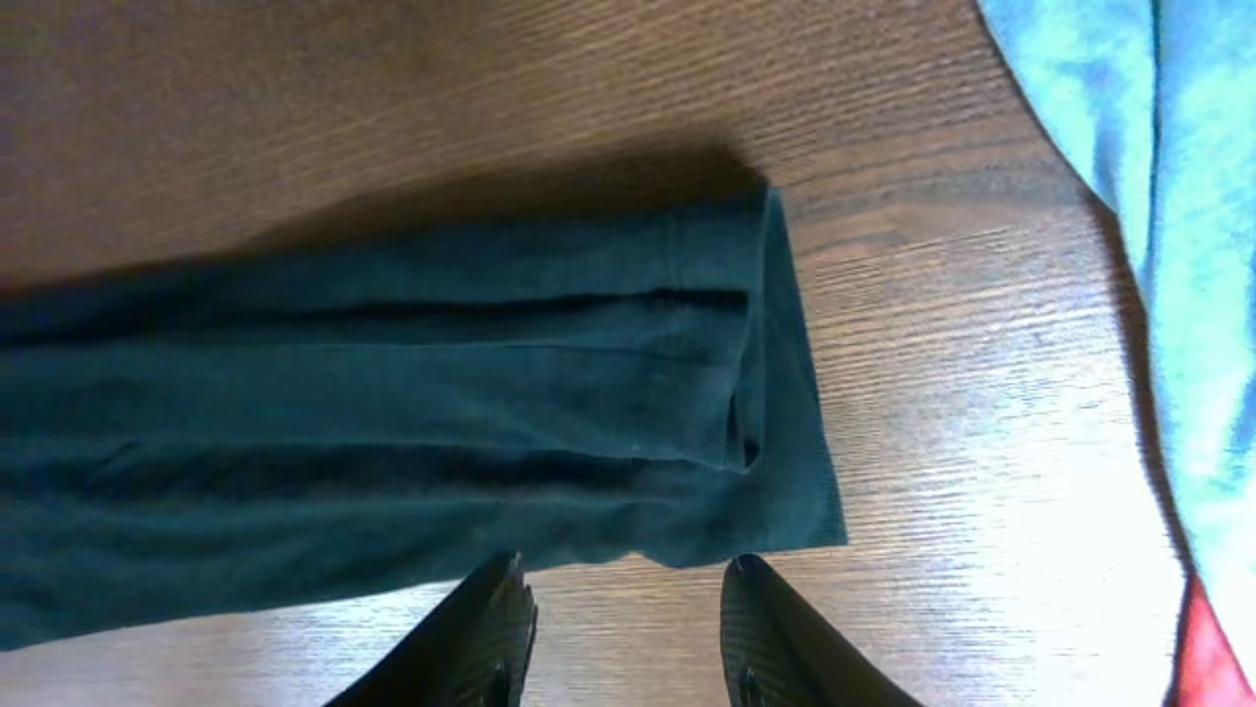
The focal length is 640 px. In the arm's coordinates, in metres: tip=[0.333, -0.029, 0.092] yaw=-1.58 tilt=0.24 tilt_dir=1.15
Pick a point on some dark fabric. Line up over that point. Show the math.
Dark fabric: at (307, 423)
Spot straight below the gripper: (691, 378)
Gap right in the image: about -0.128 m
Gap up in the image: about -0.029 m
Image right, in the arm's axes = (cos(yaw), sin(yaw)) = (cos(-1.58), sin(-1.58)) = (-0.009, -1.000)
Image up, in the arm's axes = (-sin(yaw), cos(yaw)) = (1.000, -0.009)
Move = gap right * image right + gap up * image up = -0.128 * (-0.009, -1.000) + (-0.029) * (1.000, -0.009) = (-0.028, 0.128) m
New position = tip + move = (0.333, -0.029) + (-0.028, 0.128) = (0.305, 0.099) m
Length of the move = sqrt((-0.028)^2 + 0.128^2) = 0.131 m
Already lined up (within 0.02 m)? 0.131 >= 0.02, so no
